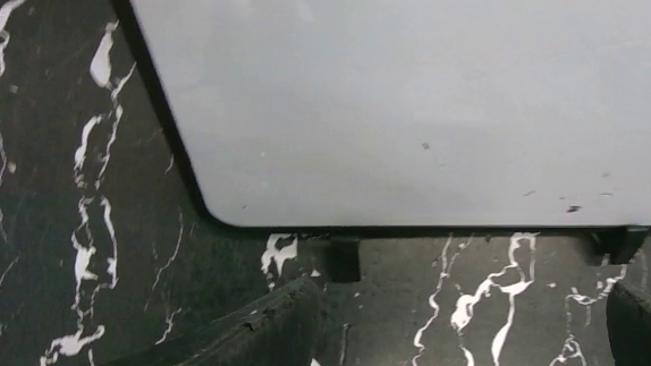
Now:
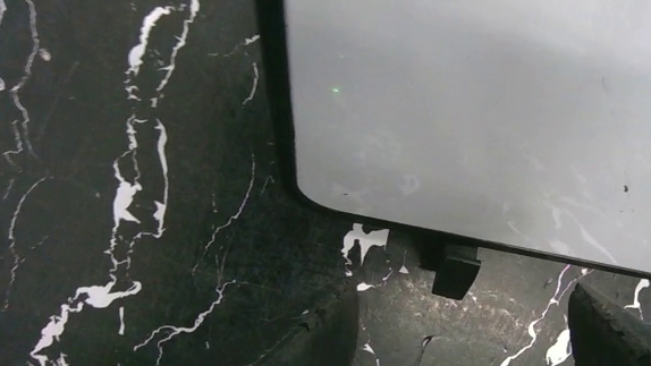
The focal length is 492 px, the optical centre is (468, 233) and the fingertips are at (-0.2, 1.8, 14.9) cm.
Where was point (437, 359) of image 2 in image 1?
[360, 343]
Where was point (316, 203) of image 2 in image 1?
[226, 223]
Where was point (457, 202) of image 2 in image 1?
[325, 193]
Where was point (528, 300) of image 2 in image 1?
[423, 277]
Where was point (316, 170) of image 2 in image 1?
[217, 189]
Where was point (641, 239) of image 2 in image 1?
[463, 192]
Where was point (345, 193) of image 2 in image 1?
[243, 206]
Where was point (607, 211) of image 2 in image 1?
[424, 171]
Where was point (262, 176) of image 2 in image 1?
[188, 222]
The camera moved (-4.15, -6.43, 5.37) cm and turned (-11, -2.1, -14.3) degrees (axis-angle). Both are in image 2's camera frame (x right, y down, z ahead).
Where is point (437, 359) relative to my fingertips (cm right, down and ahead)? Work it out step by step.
Match in image 1: (360, 343)
Lens distortion: small
Without the rotation = (360, 343) rotated by (11, 2.1, 14.3) degrees = (369, 220)
Parallax in y = 220 - 359 = -139 px
Pixels from centre = 220 - 233 = -13 px
Depth = (focal length * move down - pixels from centre * move ahead) / parallax = (492 * (-6.43) - (-13) * 5.37) / (-139) = (-3163.56 - (-69.81)) / (-139) = -3093.75 / (-139) = 22.3 cm
Right of the camera = (x - centre x) * depth / focal length = (437 - 468) * 22.3 / 492 = -1.4 cm
Down from the camera = (y - centre y) * depth / focal length = (359 - 233) * 22.3 / 492 = 5.7 cm
Offset = (right, down, depth) - fingertips = (-1.4, 5.7, 22.3) - (-0.2, 1.8, 14.9) = (-1.2, 3.9, 7.4) cm
Between the fingers? no
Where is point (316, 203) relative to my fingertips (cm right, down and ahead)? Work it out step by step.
Match in image 1: (226, 223)
Lens distortion: small
Without the rotation = (226, 223) rotated by (11, 2.1, 14.3) degrees = (262, 70)
Parallax in y = 70 - 203 = -133 px
Pixels from centre = 70 - 233 = -163 px
Depth = (focal length * move down - pixels from centre * move ahead) / parallax = (492 * (-6.43) - (-163) * 5.37) / (-133) = (-3163.56 - (-875.31)) / (-133) = -2288.25 / (-133) = 17.2 cm
Right of the camera = (x - centre x) * depth / focal length = (316 - 468) * 17.2 / 492 = -5.3 cm
Down from the camera = (y - centre y) * depth / focal length = (203 - 233) * 17.2 / 492 = -1.0 cm
Offset = (right, down, depth) - fingertips = (-5.3, -1.0, 17.2) - (-0.2, 1.8, 14.9) = (-5.1, -2.8, 2.3) cm
Between the fingers? no
